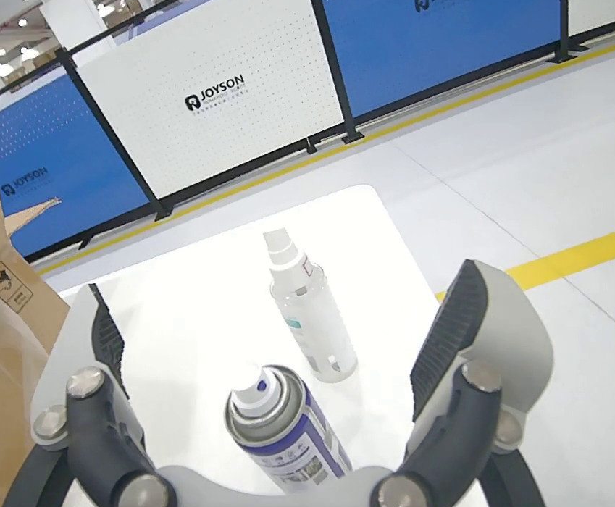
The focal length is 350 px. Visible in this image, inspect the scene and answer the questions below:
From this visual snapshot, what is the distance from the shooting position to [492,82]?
233.2 centimetres

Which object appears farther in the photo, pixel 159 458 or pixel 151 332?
pixel 151 332

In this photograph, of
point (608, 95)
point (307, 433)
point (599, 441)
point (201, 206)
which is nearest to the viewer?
point (307, 433)

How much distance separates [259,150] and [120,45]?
103.6 cm

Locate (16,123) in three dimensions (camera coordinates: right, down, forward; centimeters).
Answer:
(-188.3, -82.4, 209.4)

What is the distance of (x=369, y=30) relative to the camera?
2.10 meters

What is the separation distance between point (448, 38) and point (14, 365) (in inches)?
103.21

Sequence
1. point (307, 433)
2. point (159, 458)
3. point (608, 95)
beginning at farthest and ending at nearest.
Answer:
point (608, 95) → point (159, 458) → point (307, 433)

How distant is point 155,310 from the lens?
17.78 inches

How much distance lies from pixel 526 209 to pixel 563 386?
700 millimetres

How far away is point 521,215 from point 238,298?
1214mm

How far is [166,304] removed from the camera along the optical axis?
0.45 m

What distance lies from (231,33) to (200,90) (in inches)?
15.42

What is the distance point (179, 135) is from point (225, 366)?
228.0 cm

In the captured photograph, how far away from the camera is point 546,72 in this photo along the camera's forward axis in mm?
2170

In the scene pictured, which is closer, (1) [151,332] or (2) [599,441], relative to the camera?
(1) [151,332]

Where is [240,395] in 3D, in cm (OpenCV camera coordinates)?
(-3.1, 6.6, 15.7)

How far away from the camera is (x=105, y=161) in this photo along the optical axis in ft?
7.54

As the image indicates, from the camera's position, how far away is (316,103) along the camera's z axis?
7.540 ft

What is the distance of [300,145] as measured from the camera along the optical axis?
2.43 metres

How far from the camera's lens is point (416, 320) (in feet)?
0.96

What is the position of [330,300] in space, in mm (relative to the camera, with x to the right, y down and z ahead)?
(14, 35, 241)

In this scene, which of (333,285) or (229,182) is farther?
(229,182)
